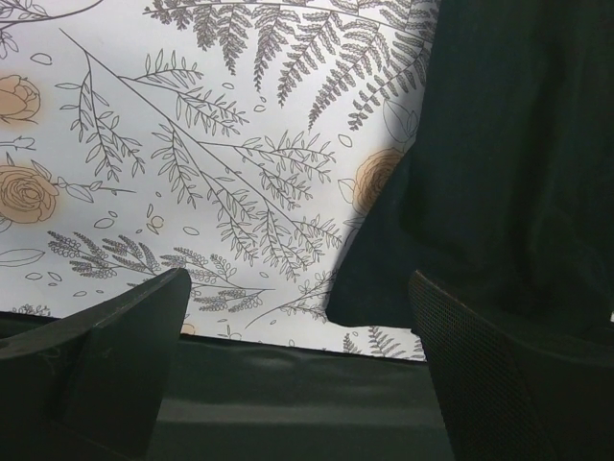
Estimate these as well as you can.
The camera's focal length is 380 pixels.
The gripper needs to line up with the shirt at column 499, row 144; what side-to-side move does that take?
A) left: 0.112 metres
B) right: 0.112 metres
B

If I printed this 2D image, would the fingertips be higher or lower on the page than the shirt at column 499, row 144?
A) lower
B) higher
A

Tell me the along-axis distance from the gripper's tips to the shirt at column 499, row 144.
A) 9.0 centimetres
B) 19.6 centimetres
A

